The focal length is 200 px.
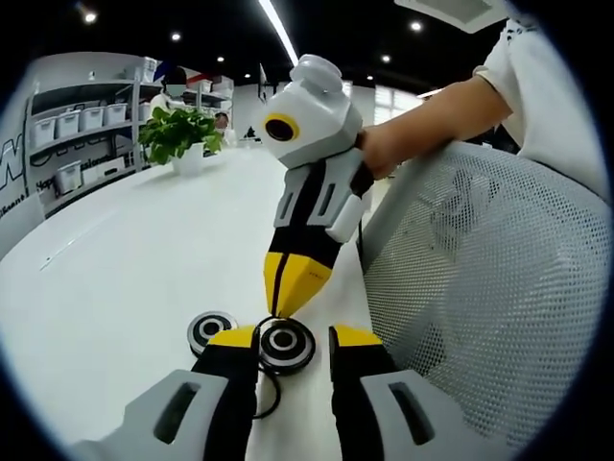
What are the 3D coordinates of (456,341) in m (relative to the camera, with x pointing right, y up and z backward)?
(0.112, -0.079, -0.101)

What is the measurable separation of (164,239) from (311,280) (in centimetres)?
26.7

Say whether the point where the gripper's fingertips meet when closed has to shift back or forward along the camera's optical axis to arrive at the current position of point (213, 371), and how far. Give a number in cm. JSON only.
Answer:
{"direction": "back", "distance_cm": 5.6}

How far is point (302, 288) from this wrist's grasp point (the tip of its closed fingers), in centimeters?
2.8

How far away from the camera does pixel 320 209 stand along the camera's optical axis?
0.142 metres

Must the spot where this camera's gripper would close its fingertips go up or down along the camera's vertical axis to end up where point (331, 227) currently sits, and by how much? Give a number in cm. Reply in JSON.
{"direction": "up", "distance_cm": 6.3}

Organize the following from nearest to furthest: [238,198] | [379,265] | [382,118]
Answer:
[379,265] → [238,198] → [382,118]

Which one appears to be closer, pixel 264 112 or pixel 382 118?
pixel 264 112

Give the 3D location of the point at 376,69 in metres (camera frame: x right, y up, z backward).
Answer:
(1.827, 4.084, -3.574)

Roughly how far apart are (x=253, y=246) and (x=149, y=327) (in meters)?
0.174

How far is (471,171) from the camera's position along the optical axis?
0.150m

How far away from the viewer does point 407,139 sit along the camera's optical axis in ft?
0.629

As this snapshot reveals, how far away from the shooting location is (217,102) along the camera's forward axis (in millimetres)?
3575

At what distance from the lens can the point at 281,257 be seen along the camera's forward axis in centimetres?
14.9

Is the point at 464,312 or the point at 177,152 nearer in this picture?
the point at 464,312

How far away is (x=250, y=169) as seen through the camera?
759 mm

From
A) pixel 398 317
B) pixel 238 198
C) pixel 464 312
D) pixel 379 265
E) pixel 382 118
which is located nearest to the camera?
pixel 464 312

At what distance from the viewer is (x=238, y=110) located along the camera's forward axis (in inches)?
192.84

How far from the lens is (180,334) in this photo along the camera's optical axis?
138mm

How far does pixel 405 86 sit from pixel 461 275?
6474mm

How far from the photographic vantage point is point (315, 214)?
143mm

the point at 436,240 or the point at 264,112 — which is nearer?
the point at 264,112

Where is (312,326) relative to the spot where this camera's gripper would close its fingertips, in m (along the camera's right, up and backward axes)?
(0.004, -0.022, -0.049)

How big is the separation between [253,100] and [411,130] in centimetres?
606.5

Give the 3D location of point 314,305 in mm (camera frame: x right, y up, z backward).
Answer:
(10, -69, -186)

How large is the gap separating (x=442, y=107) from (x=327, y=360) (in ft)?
0.991

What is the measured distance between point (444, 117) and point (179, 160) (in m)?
0.832
